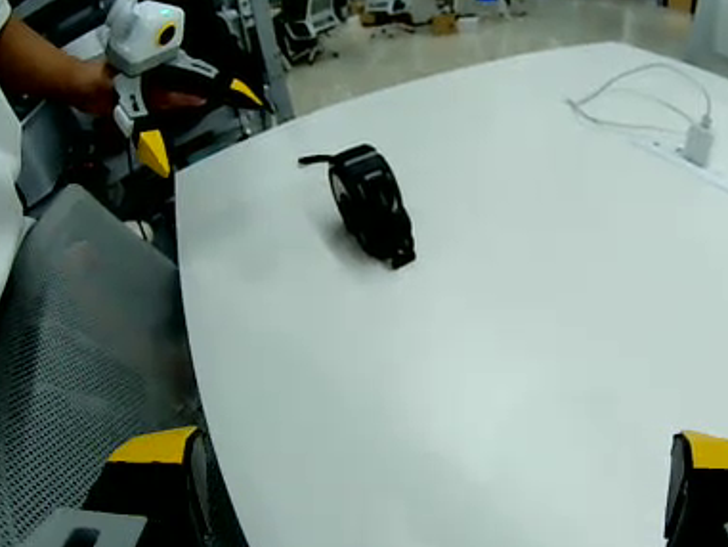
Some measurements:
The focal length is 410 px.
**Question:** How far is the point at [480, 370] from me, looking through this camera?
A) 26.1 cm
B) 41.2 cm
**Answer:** A) 26.1 cm

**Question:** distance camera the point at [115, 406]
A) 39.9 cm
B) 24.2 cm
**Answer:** B) 24.2 cm

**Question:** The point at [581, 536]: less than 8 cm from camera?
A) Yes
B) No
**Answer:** B) No

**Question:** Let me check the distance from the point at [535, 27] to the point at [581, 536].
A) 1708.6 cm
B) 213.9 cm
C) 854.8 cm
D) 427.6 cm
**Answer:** D) 427.6 cm

